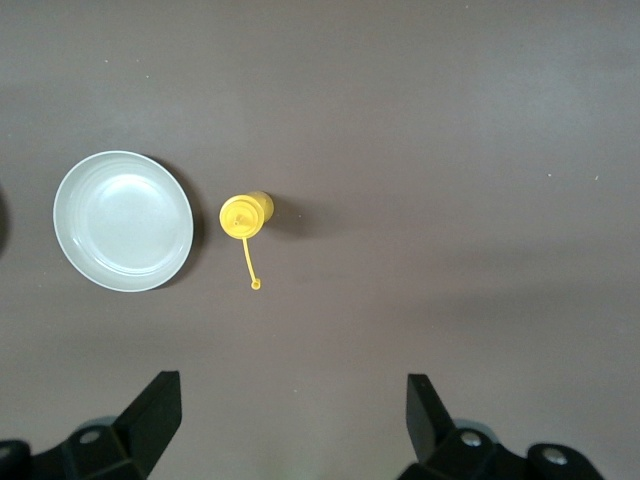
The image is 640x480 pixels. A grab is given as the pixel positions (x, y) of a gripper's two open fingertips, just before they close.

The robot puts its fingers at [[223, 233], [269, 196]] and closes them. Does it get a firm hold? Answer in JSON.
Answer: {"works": true}

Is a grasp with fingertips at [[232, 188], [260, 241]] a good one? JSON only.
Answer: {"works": true}

